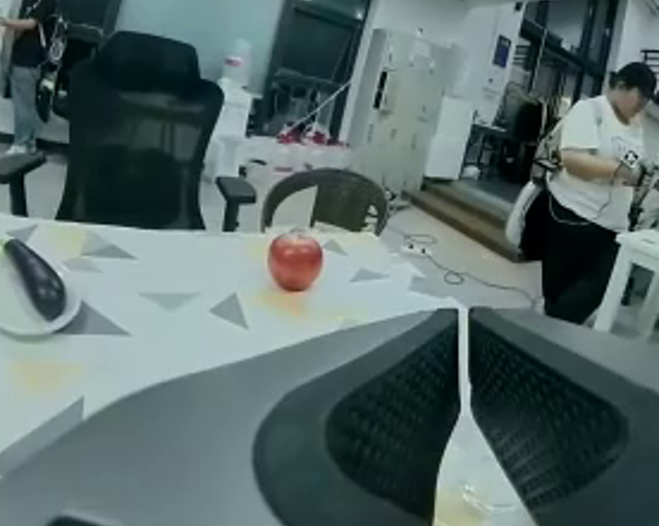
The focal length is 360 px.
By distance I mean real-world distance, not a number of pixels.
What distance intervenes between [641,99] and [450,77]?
115.16 inches

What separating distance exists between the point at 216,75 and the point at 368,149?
1.78 metres

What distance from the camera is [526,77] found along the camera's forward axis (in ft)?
13.64

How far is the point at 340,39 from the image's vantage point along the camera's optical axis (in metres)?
3.72

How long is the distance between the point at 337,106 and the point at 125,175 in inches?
132.24

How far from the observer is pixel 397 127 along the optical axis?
3672 mm

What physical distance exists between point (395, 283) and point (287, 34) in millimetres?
3875

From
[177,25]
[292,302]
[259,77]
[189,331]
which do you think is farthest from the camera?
[259,77]

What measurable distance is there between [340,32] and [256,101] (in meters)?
1.26

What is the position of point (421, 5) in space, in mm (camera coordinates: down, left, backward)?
(-2983, -922, -3433)

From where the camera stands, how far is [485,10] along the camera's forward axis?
3640 millimetres

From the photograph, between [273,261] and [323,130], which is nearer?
[273,261]

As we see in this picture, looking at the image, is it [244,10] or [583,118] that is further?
[244,10]

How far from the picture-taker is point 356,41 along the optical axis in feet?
12.34

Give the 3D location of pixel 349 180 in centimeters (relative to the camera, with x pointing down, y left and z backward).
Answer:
(-36.9, -8.3, -165.4)

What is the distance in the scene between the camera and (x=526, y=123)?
172.03 inches

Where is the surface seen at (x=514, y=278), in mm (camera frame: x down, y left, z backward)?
(174, -1290, -2426)

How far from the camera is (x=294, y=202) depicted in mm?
1828

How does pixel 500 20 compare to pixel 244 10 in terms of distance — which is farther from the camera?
pixel 500 20

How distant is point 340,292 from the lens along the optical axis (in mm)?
569

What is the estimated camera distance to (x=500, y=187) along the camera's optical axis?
4.17 metres

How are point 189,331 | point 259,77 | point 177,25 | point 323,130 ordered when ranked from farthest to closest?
point 323,130 → point 259,77 → point 177,25 → point 189,331

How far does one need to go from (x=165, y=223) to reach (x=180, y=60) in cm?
53.2
